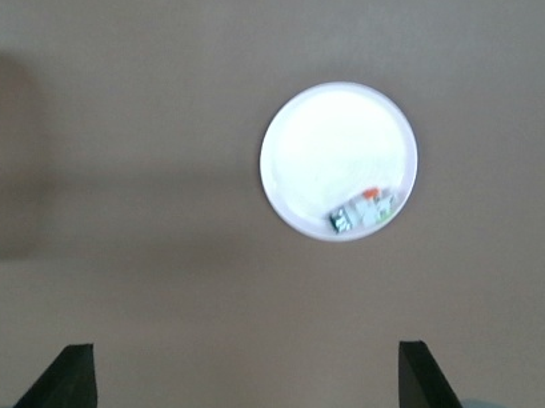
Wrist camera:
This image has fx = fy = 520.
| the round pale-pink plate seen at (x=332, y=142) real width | 19 cm. |
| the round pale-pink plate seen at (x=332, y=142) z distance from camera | 62 cm. |
